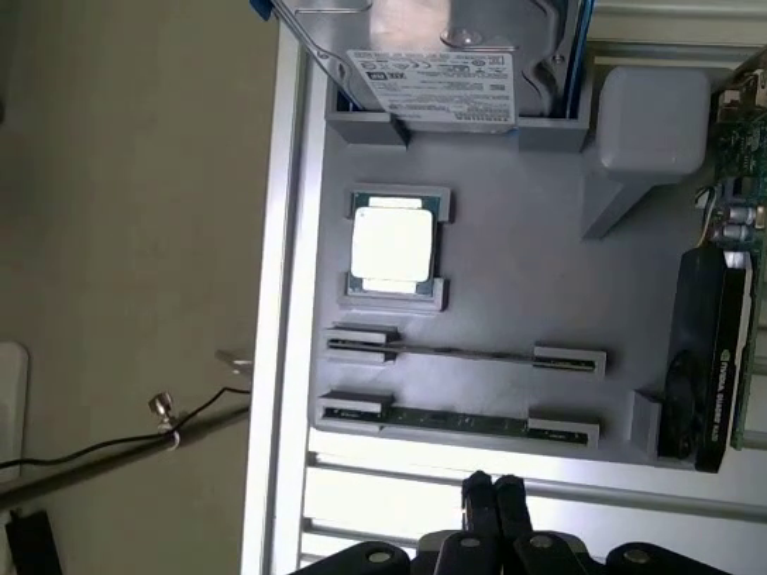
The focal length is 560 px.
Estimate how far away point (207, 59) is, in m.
1.197
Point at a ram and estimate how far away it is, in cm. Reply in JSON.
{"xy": [458, 417], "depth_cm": 29.3}
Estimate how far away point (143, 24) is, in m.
1.217
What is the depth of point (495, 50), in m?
0.195
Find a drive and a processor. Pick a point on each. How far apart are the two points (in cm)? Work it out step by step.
Drive: at (437, 64), depth ≈ 20.9 cm
Processor: at (392, 244), depth ≈ 28.9 cm
Difference in the image plane ≈ 6.0 cm
Depth difference = 28.9 − 20.9 = 8.0 cm
Total distance = √(difference in the image plane² + depth difference²) = √(6.0² + 8.0²) = 10.0 cm
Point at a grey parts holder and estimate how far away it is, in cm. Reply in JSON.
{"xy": [564, 269], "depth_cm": 29.0}
